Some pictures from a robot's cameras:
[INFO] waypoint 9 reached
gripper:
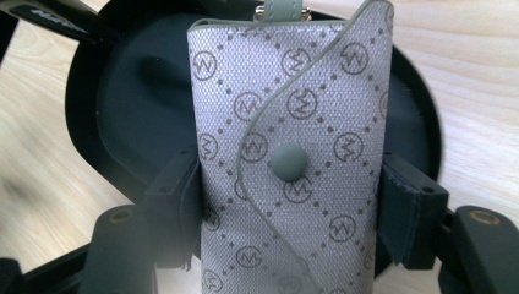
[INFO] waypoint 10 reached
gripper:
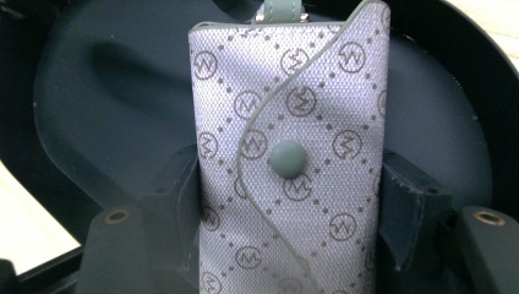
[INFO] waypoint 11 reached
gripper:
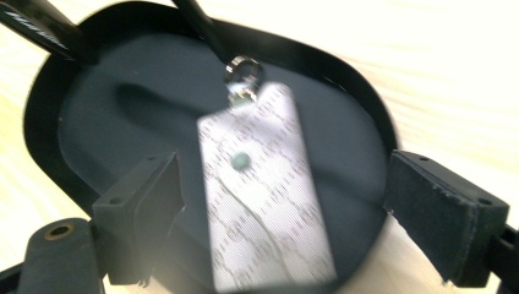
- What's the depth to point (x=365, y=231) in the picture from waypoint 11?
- 137 mm
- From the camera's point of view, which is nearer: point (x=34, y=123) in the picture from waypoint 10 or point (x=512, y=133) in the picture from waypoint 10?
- point (x=512, y=133) in the picture from waypoint 10
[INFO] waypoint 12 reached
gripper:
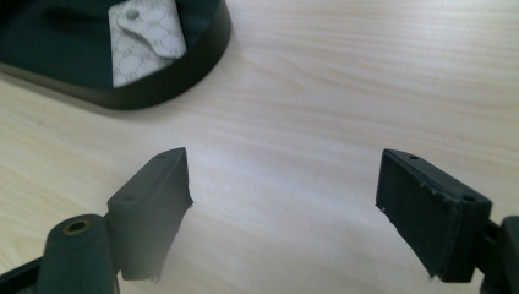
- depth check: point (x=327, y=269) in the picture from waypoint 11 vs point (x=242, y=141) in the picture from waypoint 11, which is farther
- point (x=242, y=141) in the picture from waypoint 11
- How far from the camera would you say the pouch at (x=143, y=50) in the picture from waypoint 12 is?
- 205 mm
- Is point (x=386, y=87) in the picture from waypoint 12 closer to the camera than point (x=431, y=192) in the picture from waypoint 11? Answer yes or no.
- no
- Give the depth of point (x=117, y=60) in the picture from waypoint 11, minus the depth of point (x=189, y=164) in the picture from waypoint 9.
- 162 mm
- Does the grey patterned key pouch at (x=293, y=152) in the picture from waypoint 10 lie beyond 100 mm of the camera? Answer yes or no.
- no
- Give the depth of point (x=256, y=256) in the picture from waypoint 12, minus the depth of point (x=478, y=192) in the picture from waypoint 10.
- 52 mm
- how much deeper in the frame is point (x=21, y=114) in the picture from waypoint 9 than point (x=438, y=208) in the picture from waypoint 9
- 263 mm
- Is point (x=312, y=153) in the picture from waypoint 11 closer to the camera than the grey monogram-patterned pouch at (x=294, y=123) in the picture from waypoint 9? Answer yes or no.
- no
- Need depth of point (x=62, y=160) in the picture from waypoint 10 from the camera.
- 181 mm
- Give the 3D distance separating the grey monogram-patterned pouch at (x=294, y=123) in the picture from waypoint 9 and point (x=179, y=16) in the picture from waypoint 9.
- 196 mm
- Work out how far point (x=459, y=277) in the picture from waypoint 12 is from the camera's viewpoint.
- 69 mm
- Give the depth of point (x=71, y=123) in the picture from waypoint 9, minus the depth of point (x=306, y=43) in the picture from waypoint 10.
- 159 mm
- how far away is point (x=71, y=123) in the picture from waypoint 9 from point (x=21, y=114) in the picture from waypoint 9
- 167 mm
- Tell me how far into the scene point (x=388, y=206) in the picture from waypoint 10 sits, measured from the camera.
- 79 mm
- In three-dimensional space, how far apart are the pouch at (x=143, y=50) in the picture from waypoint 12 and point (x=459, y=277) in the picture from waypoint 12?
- 224 mm
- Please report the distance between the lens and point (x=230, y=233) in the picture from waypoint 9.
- 83 mm
